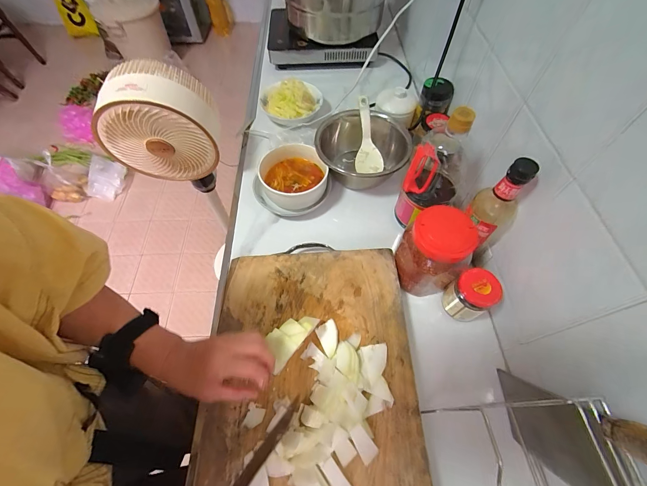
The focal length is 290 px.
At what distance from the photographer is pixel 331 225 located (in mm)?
744

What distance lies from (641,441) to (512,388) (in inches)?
6.45

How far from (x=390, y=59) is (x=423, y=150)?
0.60 metres

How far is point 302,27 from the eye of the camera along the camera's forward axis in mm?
839

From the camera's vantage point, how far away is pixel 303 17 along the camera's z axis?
80.3cm

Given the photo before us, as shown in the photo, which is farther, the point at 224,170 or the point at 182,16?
the point at 182,16

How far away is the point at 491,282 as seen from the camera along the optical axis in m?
0.46

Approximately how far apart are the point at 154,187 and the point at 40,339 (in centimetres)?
146.0

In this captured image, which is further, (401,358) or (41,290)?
(401,358)

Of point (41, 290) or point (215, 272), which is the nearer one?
point (41, 290)

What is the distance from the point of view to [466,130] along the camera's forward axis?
1.401 feet

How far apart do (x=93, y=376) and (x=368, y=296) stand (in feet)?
1.29

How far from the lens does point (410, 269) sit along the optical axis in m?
0.51

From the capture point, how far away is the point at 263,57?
0.84 meters

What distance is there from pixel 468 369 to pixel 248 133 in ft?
2.40

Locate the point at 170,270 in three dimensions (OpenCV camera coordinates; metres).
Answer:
(-0.734, 0.135, 1.371)

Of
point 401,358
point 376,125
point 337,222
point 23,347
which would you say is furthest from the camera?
point 376,125

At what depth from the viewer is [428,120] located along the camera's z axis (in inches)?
25.11

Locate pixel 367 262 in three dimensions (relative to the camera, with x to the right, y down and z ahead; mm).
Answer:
(81, 36, 529)

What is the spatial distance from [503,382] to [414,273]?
198 mm

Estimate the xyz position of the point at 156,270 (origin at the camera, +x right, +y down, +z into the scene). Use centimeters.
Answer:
(-79.9, 13.5, 137.0)

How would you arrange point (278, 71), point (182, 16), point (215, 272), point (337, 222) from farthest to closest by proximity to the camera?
point (182, 16), point (215, 272), point (278, 71), point (337, 222)

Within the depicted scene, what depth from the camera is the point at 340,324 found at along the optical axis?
48.5 cm
